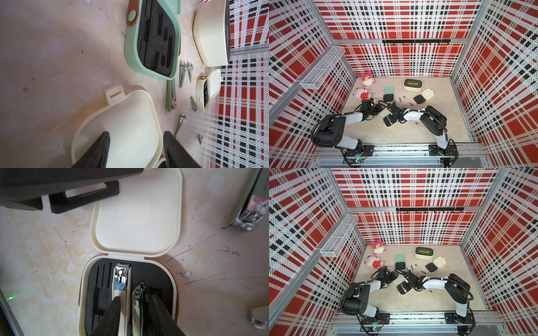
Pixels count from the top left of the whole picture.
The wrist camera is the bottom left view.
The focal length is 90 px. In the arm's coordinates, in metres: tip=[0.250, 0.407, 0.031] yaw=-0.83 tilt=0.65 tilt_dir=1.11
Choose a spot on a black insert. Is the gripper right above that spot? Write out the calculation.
Black insert: at (158, 272)
Going straight down, the gripper lands at: (135, 303)
Gap right in the picture ~ 0.024 m
Gap up in the picture ~ 0.031 m
Picture right, in the arm's axes = (cos(yaw), sin(yaw)) = (cos(-0.83), sin(-0.83)) = (0.675, -0.738)
Picture up, in the arm's axes = (-sin(yaw), cos(yaw)) = (0.738, 0.675)
Move = gap right * picture right + gap up * picture up = 0.024 * (0.675, -0.738) + 0.031 * (0.738, 0.675) = (0.039, 0.003) m
Goal = tip + move = (0.250, 0.407) + (0.039, 0.003) = (0.289, 0.410) m
Distance to move = sqrt(0.039**2 + 0.003**2) = 0.039 m
Lined up (within 0.02 m)? 0.039 >= 0.02, so no
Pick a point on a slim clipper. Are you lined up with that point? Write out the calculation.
Slim clipper: at (139, 293)
Going straight down, the gripper lands at: (135, 303)
Gap right in the picture ~ 0.004 m
Gap up in the picture ~ 0.010 m
Picture right, in the arm's axes = (cos(yaw), sin(yaw)) = (cos(-0.83), sin(-0.83)) = (0.675, -0.738)
Picture up, in the arm's axes = (-sin(yaw), cos(yaw)) = (0.738, 0.675)
Move = gap right * picture right + gap up * picture up = 0.004 * (0.675, -0.738) + 0.010 * (0.738, 0.675) = (0.010, 0.004) m
Goal = tip + move = (0.250, 0.407) + (0.010, 0.004) = (0.260, 0.411) m
Distance to move = sqrt(0.010**2 + 0.004**2) = 0.011 m
Lined up (within 0.02 m)? 0.011 < 0.02, so yes
